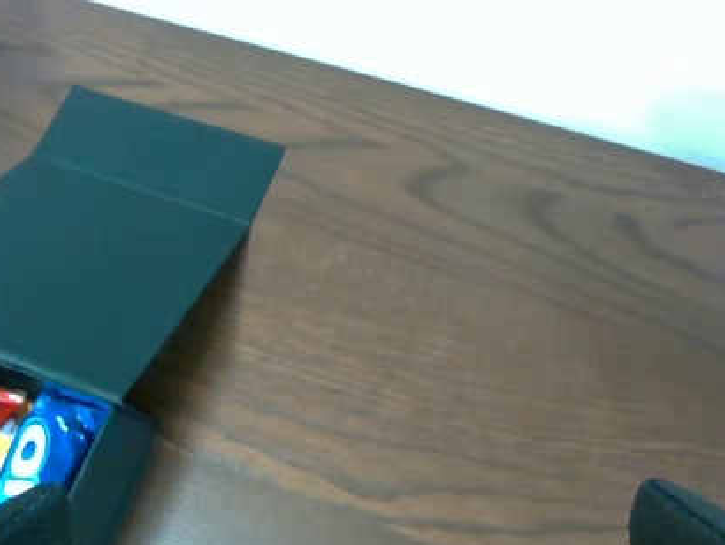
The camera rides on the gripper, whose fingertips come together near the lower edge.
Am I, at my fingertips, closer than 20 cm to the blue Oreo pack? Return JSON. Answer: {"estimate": false}
